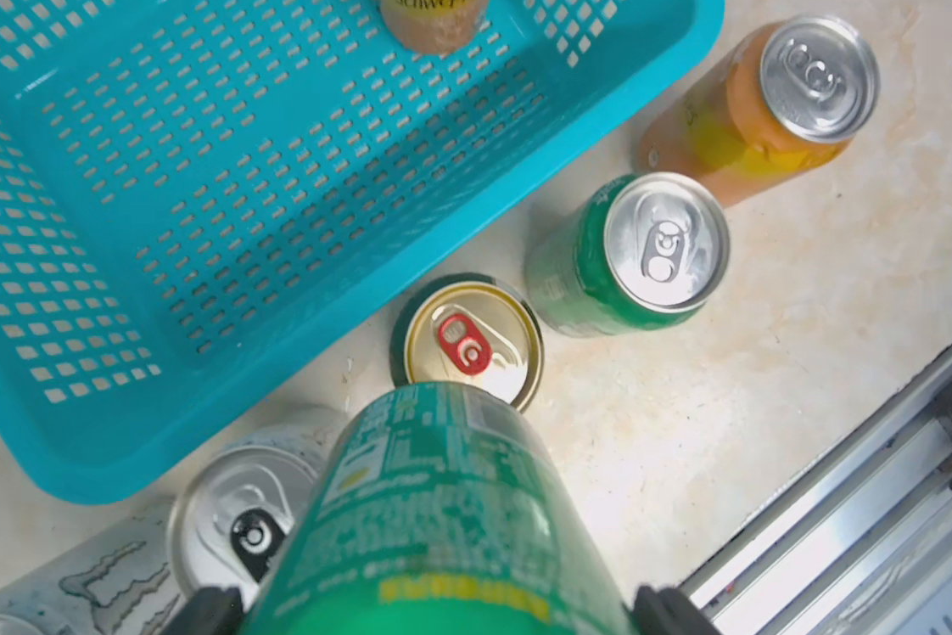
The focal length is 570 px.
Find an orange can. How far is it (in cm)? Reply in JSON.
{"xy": [777, 109], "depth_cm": 24.1}
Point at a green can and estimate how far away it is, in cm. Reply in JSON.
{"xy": [624, 272], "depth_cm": 23.3}
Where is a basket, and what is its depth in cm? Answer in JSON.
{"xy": [149, 162], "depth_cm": 33.3}
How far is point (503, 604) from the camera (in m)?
0.064
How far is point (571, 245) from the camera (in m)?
0.253
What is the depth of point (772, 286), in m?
0.351
